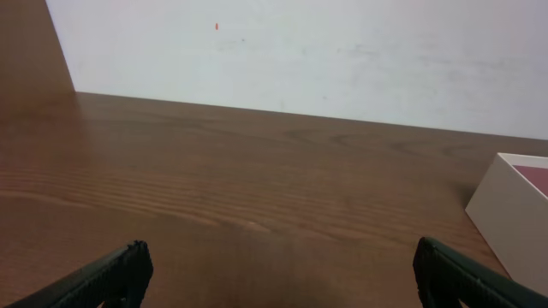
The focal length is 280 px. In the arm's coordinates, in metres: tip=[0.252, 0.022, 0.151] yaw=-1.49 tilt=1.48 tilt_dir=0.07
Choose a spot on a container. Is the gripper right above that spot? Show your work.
Container: at (506, 213)
Going straight down, the gripper lands: below the image
Error right in the image ~ 0.254 m
Error up in the image ~ 0.154 m
Image right, in the arm's axes = (cos(yaw), sin(yaw)) = (cos(-1.49), sin(-1.49)) = (0.081, -0.997)
Image up, in the arm's axes = (-sin(yaw), cos(yaw)) = (0.997, 0.081)
Move = error right * image right + error up * image up = 0.254 * (0.081, -0.997) + 0.154 * (0.997, 0.081) = (0.174, -0.241) m
Goal = tip + move = (0.252, 0.022) + (0.174, -0.241) = (0.426, -0.219) m
Length of the move = sqrt(0.174**2 + (-0.241)**2) = 0.297 m
Lined up (within 0.02 m)? 0.297 >= 0.02, so no
